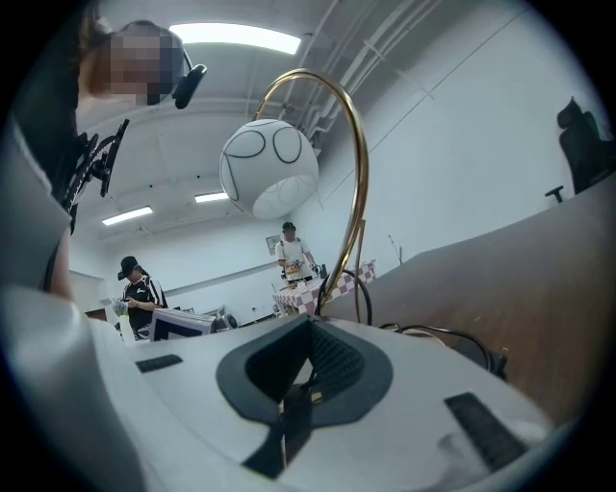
Of the surface at 392,234 and the surface at 274,161, the more distant from the viewpoint is the surface at 392,234.
Along the depth axis, the surface at 319,235 lies beyond the surface at 387,315 by 3.1 m.
Of the two, the surface at 428,238 and the surface at 345,191, the farther is the surface at 345,191.
From where the picture was taken, the surface at 231,131 is about 1.8 m away.
The surface at 428,238 and the surface at 319,235 sit about 2.2 m from each other.
